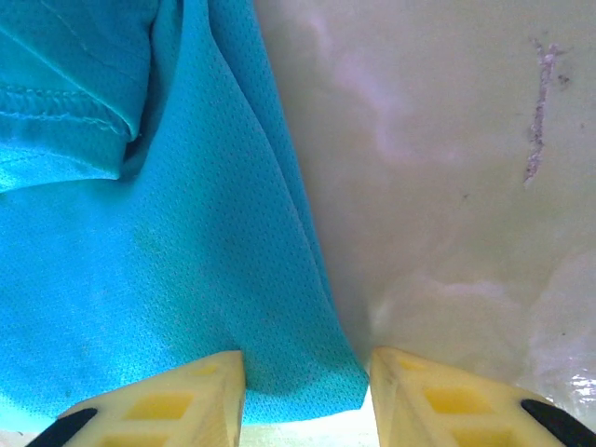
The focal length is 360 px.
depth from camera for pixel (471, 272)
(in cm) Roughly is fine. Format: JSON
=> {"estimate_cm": 9}
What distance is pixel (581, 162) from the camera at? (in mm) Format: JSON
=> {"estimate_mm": 75}
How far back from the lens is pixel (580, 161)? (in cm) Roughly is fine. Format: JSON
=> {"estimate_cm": 8}
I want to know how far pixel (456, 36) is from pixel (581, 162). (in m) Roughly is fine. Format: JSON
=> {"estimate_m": 0.04}
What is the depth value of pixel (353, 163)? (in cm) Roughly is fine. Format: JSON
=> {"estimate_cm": 9}
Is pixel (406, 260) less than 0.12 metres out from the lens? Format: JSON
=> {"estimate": true}
